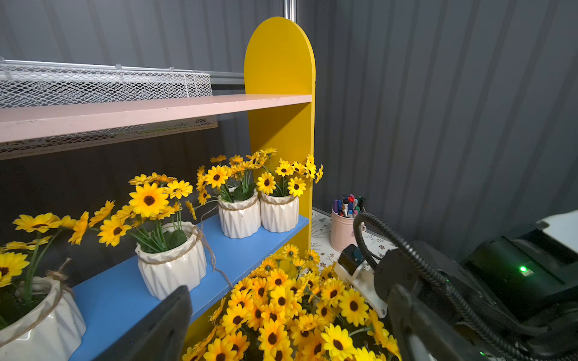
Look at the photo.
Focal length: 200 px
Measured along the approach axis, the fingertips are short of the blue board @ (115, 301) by 5.3in.
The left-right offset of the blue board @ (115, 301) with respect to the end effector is 10.5in to the left.
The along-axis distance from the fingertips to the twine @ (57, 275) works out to 4.2in.
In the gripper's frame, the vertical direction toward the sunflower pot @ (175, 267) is down.
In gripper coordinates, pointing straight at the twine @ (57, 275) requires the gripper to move down.
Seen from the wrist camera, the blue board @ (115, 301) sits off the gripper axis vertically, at 8.2in down.
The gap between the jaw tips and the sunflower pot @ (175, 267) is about 10.7in.
